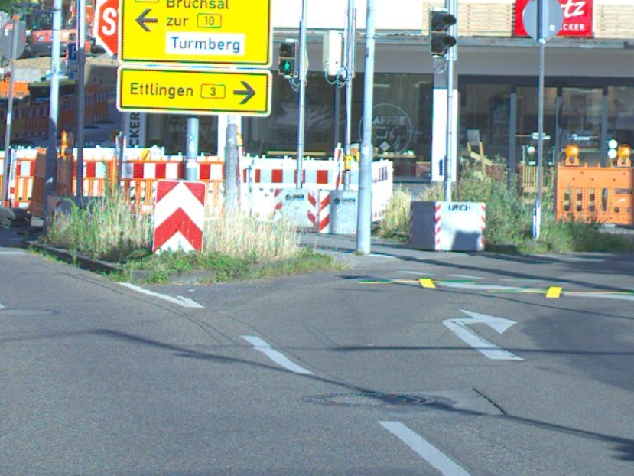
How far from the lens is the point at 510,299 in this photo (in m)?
24.6

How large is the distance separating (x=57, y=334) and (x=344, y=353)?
7.70 ft

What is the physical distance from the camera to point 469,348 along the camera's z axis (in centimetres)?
1913

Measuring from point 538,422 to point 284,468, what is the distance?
2.53 metres

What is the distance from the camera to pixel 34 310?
22.1m

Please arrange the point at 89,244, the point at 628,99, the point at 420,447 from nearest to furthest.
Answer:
1. the point at 420,447
2. the point at 89,244
3. the point at 628,99

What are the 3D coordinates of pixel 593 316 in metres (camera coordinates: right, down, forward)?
(2.40, 0.68, 22.75)

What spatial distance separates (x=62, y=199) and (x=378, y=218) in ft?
15.0

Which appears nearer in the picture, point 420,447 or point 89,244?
point 420,447

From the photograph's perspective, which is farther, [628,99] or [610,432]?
[628,99]

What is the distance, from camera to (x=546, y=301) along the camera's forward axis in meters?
24.4

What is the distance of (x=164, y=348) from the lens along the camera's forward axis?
18.7 metres

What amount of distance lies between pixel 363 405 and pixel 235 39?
1452 centimetres

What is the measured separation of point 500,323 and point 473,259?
32.3ft

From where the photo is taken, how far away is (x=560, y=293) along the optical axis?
84.2 ft

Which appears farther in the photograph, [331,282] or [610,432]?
[331,282]

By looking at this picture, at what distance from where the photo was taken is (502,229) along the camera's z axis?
32.9 meters

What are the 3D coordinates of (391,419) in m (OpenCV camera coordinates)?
(0.40, 0.97, 14.14)

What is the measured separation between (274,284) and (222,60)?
12.2ft

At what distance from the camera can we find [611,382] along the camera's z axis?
54.1 ft

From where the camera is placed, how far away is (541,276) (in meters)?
28.1

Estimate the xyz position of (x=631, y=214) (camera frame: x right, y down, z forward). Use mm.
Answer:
(5064, -372, 42327)

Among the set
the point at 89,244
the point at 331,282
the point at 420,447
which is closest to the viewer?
the point at 420,447
